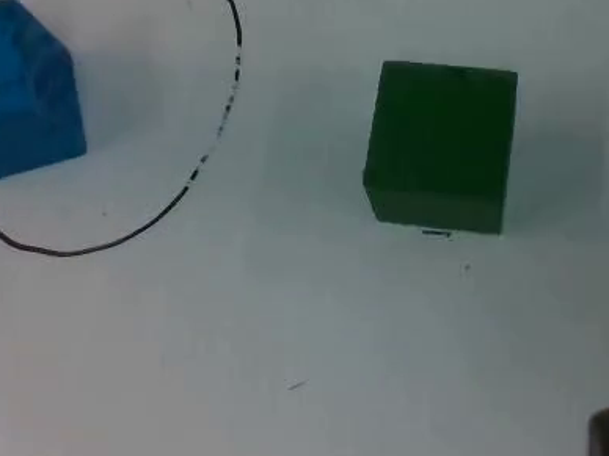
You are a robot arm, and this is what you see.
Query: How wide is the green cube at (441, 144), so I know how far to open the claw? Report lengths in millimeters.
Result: Somewhere near 48 millimeters.
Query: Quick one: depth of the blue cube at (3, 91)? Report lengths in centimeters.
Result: It's roughly 34.8 centimeters from the lens.
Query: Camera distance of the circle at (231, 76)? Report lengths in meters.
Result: I'd say 0.400 meters.
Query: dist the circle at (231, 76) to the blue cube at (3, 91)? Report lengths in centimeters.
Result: Roughly 8.9 centimeters.
